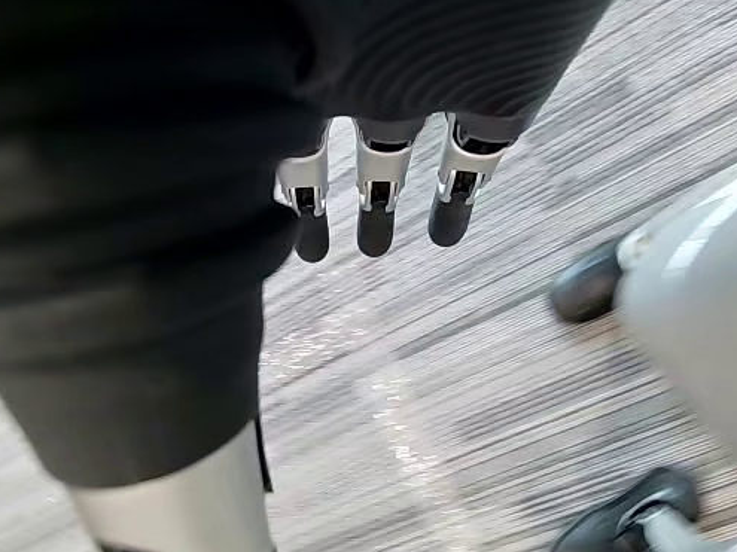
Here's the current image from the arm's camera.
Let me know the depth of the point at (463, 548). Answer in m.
0.552 m

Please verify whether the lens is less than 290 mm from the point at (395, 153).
yes

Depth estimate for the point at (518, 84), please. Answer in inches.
3.6 in

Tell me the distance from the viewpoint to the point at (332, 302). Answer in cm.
59.0 cm

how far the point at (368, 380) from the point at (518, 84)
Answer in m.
0.519 m

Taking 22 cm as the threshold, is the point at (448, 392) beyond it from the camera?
yes

